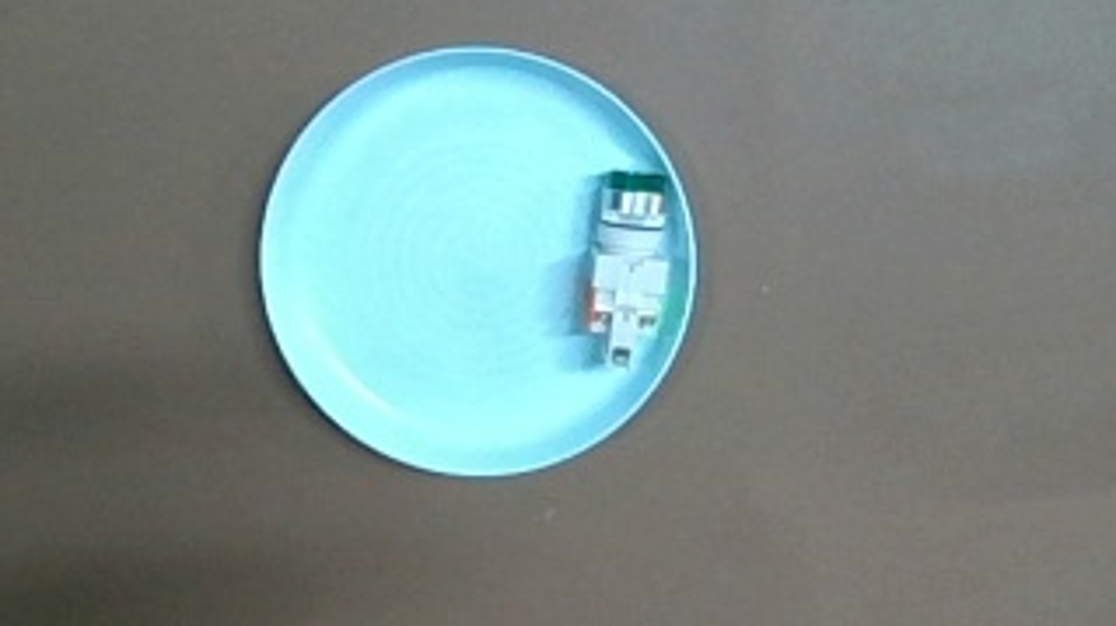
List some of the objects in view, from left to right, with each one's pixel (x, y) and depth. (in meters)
1. light blue plate: [425, 236]; 0.586 m
2. small white electronic component: [627, 288]; 0.560 m

